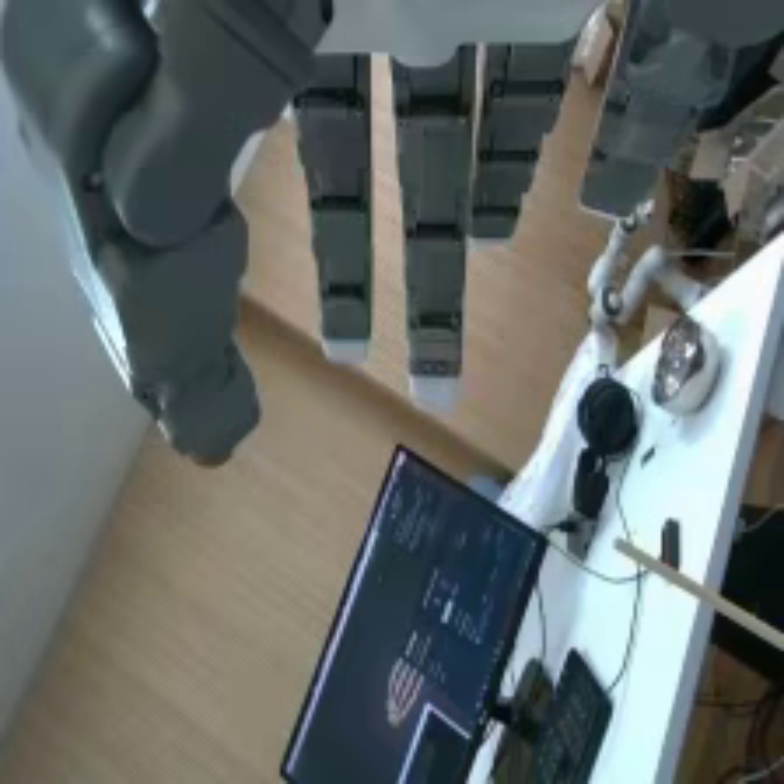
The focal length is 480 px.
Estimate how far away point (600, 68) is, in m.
3.03
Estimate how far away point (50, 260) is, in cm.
197.9
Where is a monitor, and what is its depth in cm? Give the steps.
Pixel: (407, 684)
Opposite edges: (337, 612), (501, 671)
Apparent size = sqrt((501 - 337)^2 + (671 - 612)^2) = 174 px
Physical size ≈ 32.5 cm
Distance = focal length * physical size / apparent size = 480 * 32.5 / 174 = 89.7 cm
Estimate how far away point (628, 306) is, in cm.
244.7
